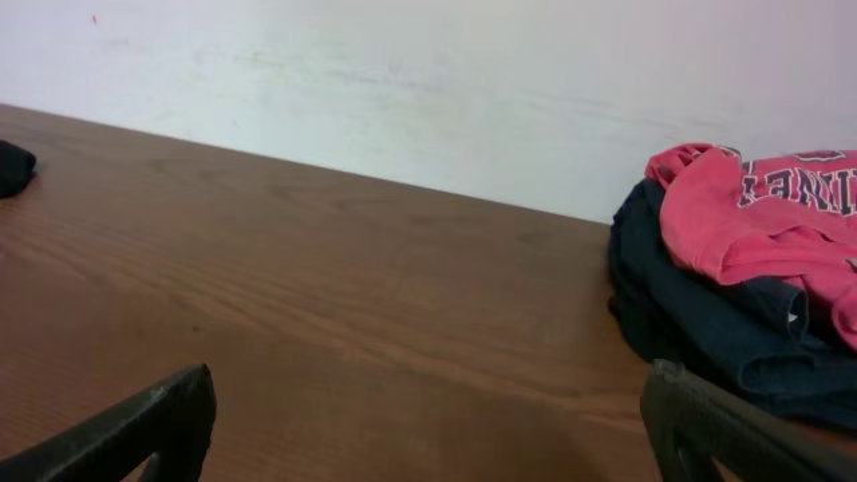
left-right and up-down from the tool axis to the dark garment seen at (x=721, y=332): right: 205 millimeters, down: 112 millimeters
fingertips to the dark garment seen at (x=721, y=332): 292 millimeters
